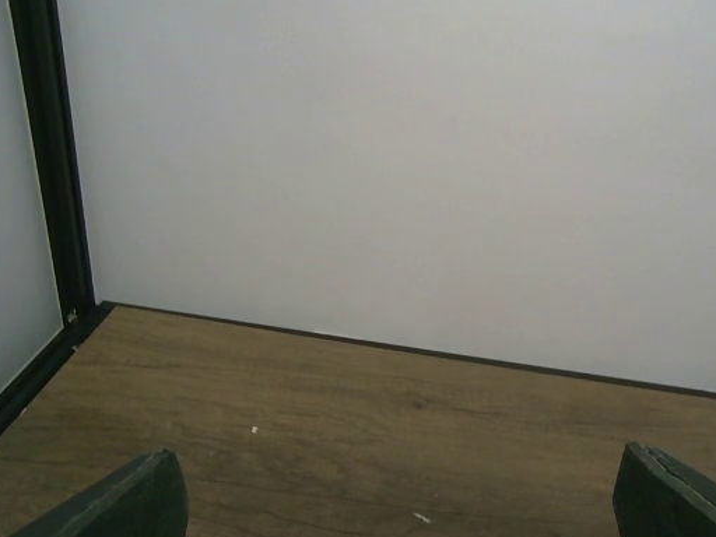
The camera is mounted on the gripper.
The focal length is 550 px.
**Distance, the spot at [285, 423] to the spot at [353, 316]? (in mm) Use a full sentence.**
Measured in 3D, the distance from the spot at [285, 423] to the spot at [353, 316] is 189 millimeters.

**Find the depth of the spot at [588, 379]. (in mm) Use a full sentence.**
The spot at [588, 379] appears at a camera distance of 683 millimeters.

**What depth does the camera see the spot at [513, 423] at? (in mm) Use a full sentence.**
The camera sees the spot at [513, 423] at a depth of 593 millimeters.

